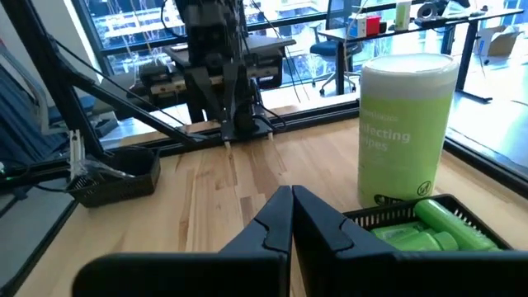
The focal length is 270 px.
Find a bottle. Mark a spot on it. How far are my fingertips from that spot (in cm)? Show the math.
Where the fingertips would meet: pixel (295, 194), depth ≈ 10.9 cm
Bottle: pixel (421, 242), depth ≈ 26.8 cm
Forward = object depth - fingertip depth = 26.8 - 10.9 = 15.9 cm
Right of the fingertips ≈ 14.3 cm
Down from the fingertips ≈ 7.7 cm
Straight-line distance = √(forward² + right² + down²) = √(15.9² + 14.3² + 7.7²) = 22.7 cm
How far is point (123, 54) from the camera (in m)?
3.286
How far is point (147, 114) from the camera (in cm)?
60.6
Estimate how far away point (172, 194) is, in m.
0.512
